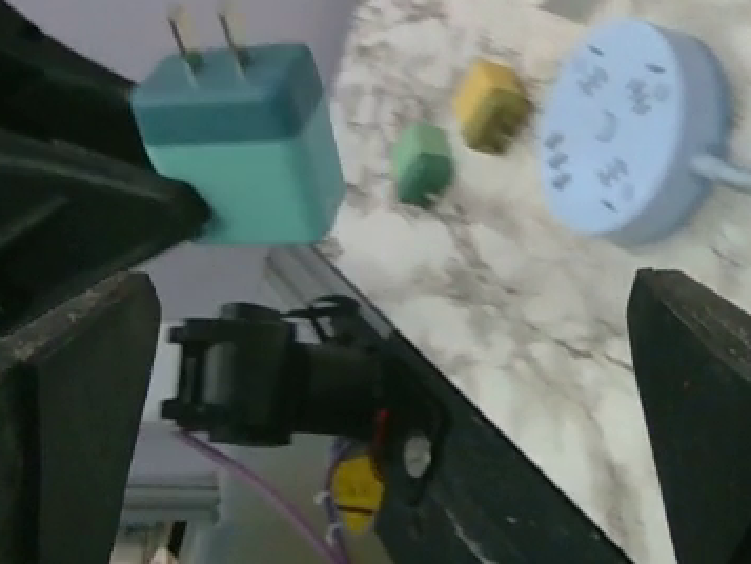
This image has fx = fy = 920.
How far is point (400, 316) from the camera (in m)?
0.658
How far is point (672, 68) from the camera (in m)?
0.412
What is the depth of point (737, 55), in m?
0.419
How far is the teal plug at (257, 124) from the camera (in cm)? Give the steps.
Actual size: about 4.4 cm
Endpoints: (146, 147), (330, 110)
Apparent size = sqrt((330 - 146)^2 + (147 - 110)^2) = 188 px
Depth = focal length * actual size / apparent size = 920 * 4.4 / 188 = 21.5 cm
